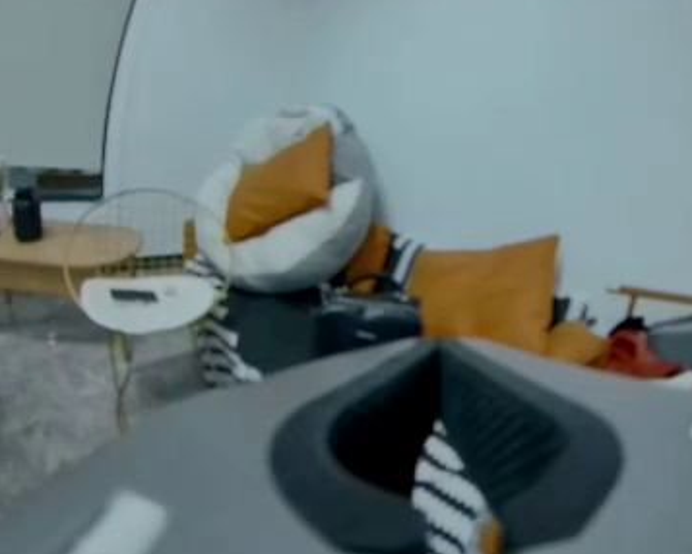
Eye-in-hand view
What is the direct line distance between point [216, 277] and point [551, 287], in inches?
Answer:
approximately 48.6 inches
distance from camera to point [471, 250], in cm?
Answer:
approximately 88.0 centimeters
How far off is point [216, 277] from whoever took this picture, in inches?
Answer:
approximately 49.9 inches
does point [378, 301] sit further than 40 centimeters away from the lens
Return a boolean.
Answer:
true
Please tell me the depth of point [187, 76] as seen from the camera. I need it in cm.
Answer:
approximately 159.2 centimeters
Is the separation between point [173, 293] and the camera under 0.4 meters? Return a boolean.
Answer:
false
